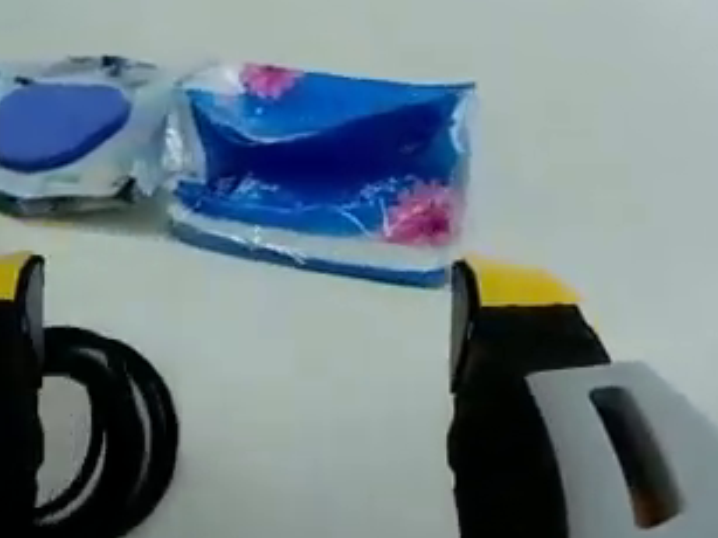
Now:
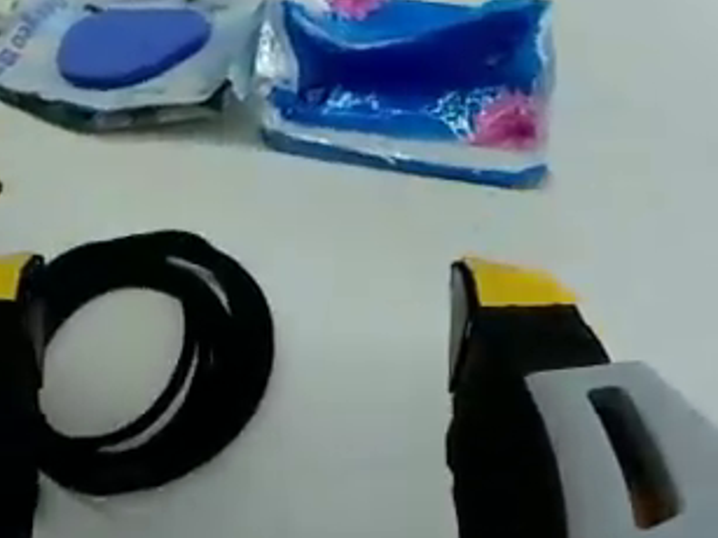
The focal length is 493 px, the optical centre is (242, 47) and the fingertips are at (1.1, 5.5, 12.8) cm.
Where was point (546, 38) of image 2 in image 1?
[461, 131]
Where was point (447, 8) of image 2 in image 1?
[371, 84]
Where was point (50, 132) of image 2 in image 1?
out of view
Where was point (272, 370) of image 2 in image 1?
[176, 465]
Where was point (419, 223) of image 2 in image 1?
[328, 319]
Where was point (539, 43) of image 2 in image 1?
[454, 135]
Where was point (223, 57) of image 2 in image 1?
[137, 143]
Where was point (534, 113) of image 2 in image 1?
[449, 206]
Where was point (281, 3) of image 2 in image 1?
[188, 92]
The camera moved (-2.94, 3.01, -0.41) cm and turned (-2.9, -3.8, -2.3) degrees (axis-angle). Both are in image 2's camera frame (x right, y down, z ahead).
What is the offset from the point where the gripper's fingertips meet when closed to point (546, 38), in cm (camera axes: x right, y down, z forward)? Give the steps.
Same point in image 1: (461, 131)
Lens distortion: too large to triangulate
Estimated depth ≈ 17.6 cm
Right of the camera ≈ 12.5 cm
Down from the camera ≈ -0.4 cm
Offset = (right, down, depth) - fingertips = (12.5, -0.4, 17.6) - (1.1, 5.5, 12.8) = (11.4, -5.9, 4.8) cm
If I closed now, would that point be between the fingertips? no
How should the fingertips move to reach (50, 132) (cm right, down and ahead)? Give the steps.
Same point in image 1: out of view, so can't triangulate
Estimated depth ≈ 26.5 cm
Right of the camera ≈ -11.0 cm
Down from the camera ≈ 4.9 cm
Offset = (right, down, depth) - fingertips = (-11.0, 4.9, 26.5) - (1.1, 5.5, 12.8) = (-12.1, -0.6, 13.7) cm
If I closed now, would that point be between the fingertips? no
